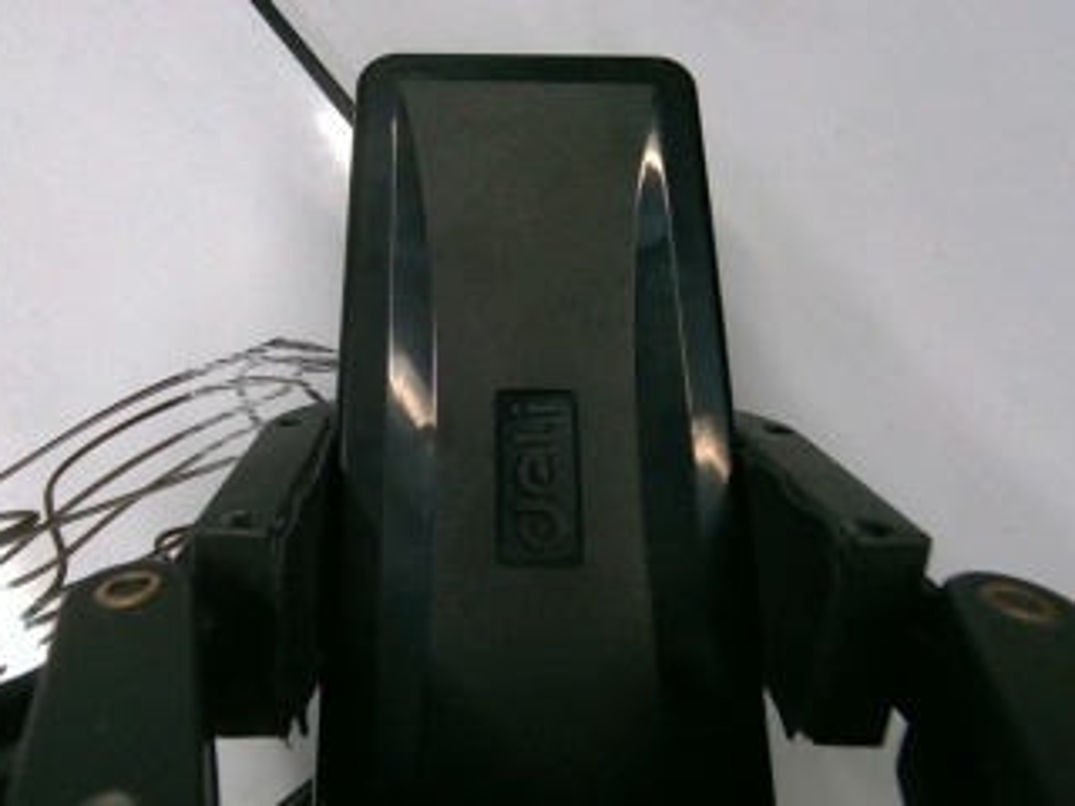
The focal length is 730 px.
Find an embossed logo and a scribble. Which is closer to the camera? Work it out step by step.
Embossed logo: pixel (535, 414), depth ≈ 7.9 cm
Scribble: pixel (169, 434), depth ≈ 11.6 cm
Depths: 7.9 < 11.6
Answer: embossed logo
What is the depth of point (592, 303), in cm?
8.3
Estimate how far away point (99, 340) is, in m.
0.120
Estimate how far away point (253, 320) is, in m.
0.123
